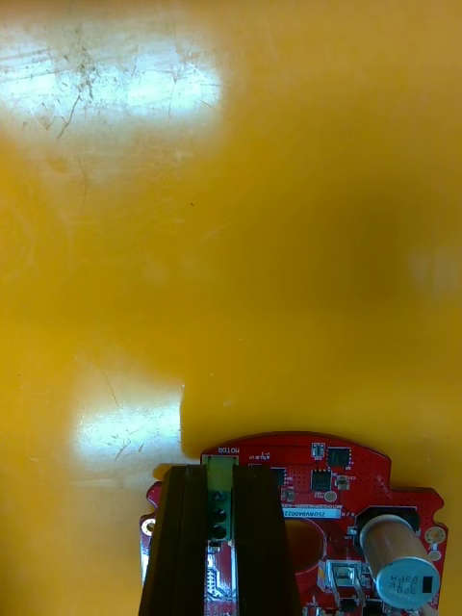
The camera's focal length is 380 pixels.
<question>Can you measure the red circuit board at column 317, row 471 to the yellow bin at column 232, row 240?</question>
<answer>74 millimeters</answer>
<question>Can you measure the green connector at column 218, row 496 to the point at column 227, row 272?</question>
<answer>58 millimeters</answer>
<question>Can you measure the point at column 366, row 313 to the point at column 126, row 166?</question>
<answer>68 millimeters</answer>
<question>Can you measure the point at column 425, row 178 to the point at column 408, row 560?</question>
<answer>102 millimeters</answer>
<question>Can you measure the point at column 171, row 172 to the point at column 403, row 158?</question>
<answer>51 millimeters</answer>
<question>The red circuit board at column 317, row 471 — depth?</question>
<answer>113 millimeters</answer>
